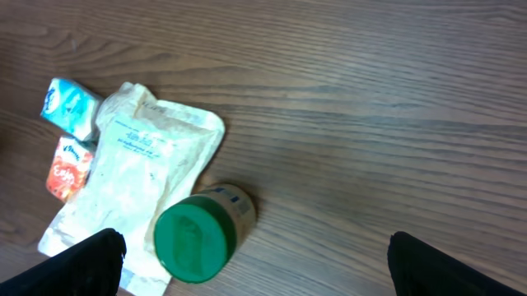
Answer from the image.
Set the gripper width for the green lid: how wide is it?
6.8 centimetres
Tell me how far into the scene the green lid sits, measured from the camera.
20.7 centimetres
